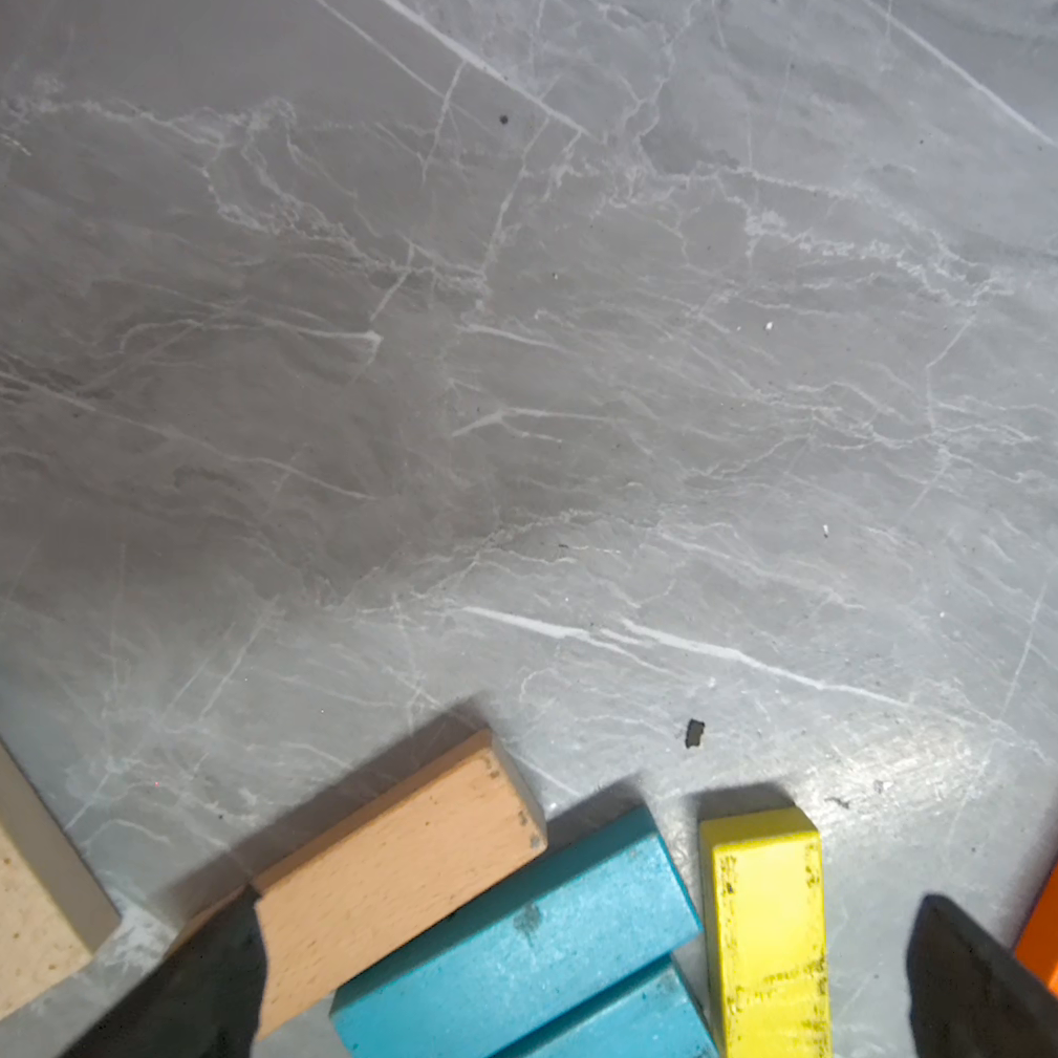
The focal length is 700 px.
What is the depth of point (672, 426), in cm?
18.1
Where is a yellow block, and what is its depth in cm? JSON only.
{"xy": [764, 853], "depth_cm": 17.9}
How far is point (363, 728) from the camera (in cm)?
17.9
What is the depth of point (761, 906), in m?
0.18
